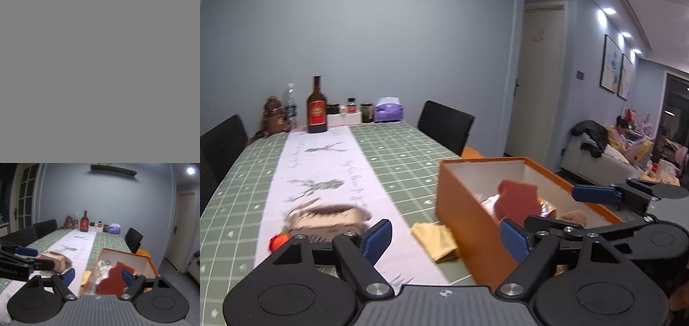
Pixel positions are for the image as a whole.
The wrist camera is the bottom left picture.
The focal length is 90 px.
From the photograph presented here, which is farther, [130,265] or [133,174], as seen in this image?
[133,174]

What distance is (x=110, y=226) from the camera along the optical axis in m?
1.199

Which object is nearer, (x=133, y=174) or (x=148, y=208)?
(x=133, y=174)

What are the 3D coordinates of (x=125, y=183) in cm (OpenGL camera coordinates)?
(35.2, 86.4, -101.0)

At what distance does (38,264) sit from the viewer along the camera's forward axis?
118 millimetres

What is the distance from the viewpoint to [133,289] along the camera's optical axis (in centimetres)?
6.7

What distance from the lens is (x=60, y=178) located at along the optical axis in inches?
39.45

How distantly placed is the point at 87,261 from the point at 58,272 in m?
0.183

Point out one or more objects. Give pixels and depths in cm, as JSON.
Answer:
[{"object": "box", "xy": [126, 253], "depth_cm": 39.6}]

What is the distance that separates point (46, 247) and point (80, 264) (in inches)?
12.72

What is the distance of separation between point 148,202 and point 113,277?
127.9 cm

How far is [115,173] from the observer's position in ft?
3.150

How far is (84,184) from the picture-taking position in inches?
41.14

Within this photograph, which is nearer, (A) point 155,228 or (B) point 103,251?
(B) point 103,251

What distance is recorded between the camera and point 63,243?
705 mm

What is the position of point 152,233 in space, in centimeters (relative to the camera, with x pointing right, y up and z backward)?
(80.5, 21.9, -124.0)

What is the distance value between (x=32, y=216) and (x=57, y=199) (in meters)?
0.545

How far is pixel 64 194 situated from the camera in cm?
109.7
